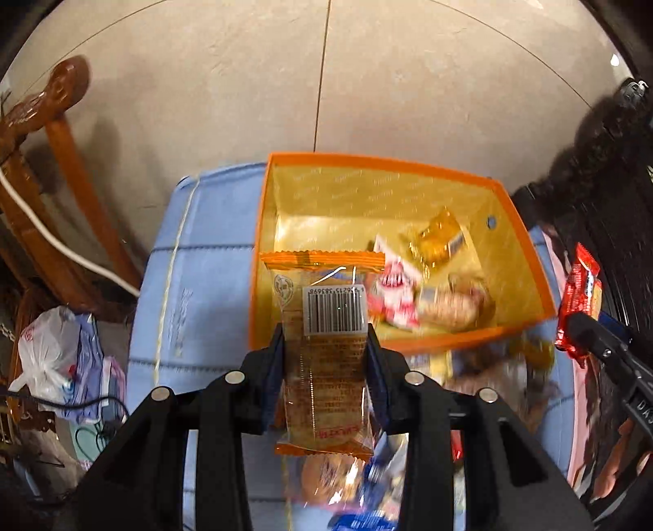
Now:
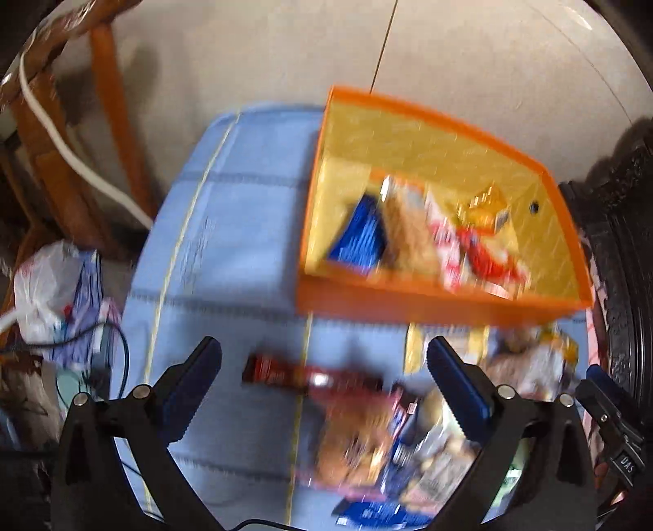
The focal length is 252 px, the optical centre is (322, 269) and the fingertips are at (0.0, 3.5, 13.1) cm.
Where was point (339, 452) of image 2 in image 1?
[316, 476]
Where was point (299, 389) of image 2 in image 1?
[282, 430]
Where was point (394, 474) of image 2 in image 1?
[370, 490]
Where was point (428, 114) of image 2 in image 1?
[367, 160]
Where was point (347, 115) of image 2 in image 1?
[290, 176]
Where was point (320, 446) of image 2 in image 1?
[302, 472]
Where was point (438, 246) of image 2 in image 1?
[390, 289]
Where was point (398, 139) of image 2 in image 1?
[343, 188]
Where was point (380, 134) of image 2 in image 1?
[324, 187]
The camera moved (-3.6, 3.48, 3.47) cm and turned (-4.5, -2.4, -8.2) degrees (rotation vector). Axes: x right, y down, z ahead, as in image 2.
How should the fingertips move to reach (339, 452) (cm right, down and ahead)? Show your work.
Same point in image 1: (316, 476)
Lens distortion: too large to triangulate
Depth ≈ 15.4 cm
Right of the camera ≈ 1.3 cm
Down from the camera ≈ 14.0 cm
Offset = (right, down, depth) - fingertips = (1.3, 14.0, 15.4) - (0.0, 3.5, 13.1) = (1.3, 10.5, 2.3) cm
If I closed now, would that point be between the fingertips? no
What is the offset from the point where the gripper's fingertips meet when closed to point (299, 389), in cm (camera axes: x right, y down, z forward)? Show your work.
Same point in image 1: (282, 430)
Lens distortion: too large to triangulate
Depth ≈ 19.5 cm
Right of the camera ≈ -1.9 cm
Down from the camera ≈ 10.2 cm
Offset = (right, down, depth) - fingertips = (-1.9, 10.2, 19.5) - (0.0, 3.5, 13.1) = (-1.9, 6.7, 6.4) cm
If I closed now, would that point be between the fingertips? no
